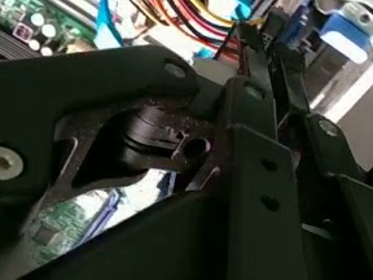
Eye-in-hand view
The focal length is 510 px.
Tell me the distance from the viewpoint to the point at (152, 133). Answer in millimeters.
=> roughly 109 mm
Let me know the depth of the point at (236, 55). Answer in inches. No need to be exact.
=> roughly 6 in
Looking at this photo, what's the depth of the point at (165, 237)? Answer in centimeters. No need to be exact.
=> roughly 8 cm
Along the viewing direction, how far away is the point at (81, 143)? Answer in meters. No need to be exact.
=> roughly 0.10 m
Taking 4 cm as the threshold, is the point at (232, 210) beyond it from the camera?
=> yes
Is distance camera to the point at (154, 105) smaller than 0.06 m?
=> no
